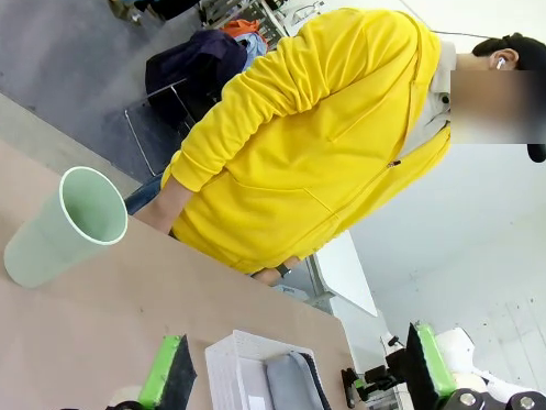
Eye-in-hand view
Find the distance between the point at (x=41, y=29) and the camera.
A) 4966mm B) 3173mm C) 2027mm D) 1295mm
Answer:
C)
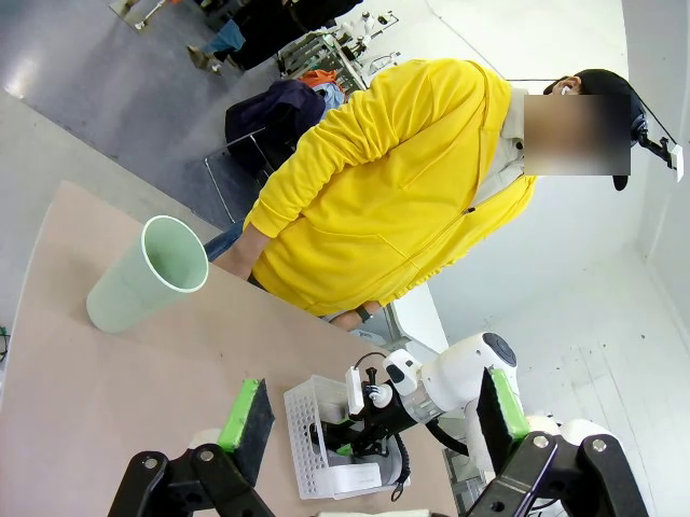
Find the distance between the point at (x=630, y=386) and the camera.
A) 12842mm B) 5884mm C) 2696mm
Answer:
C)
